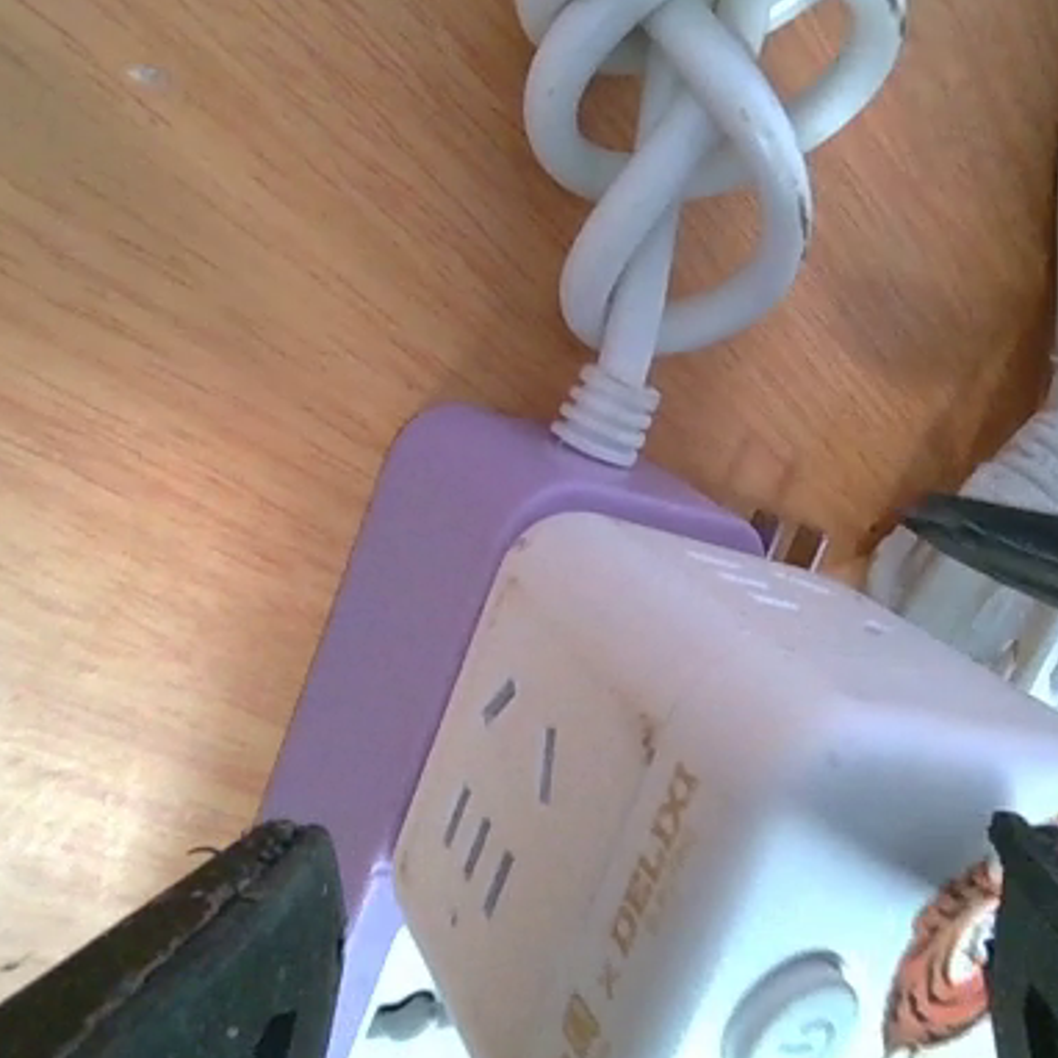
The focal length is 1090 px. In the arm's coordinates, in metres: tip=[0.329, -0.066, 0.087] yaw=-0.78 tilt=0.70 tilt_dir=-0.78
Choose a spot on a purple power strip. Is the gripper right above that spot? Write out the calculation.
Purple power strip: at (474, 477)
Where the gripper would land: (660, 882)
Error right in the picture ≈ 0.015 m (as if seen from straight overhead; perspective puts the point's pixel left of the landing spot)
Error up in the picture ≈ 0.015 m
Picture right, in the arm's axes = (cos(yaw), sin(yaw)) = (cos(-0.78), sin(-0.78)) = (0.711, -0.703)
Picture up, in the arm's axes = (-sin(yaw), cos(yaw)) = (0.703, 0.711)
Move = error right × picture right + error up × picture up = 0.015 × (0.711, -0.703) + 0.015 × (0.703, 0.711) = (0.021, 0.000) m
Target = tip + move = (0.329, -0.066) + (0.021, 0.000) = (0.350, -0.066) m
Length of the move = √(0.021² + 0.000²) = 0.021 m
Lined up (within 0.02 m)? 0.021 ≥ 0.02, so no
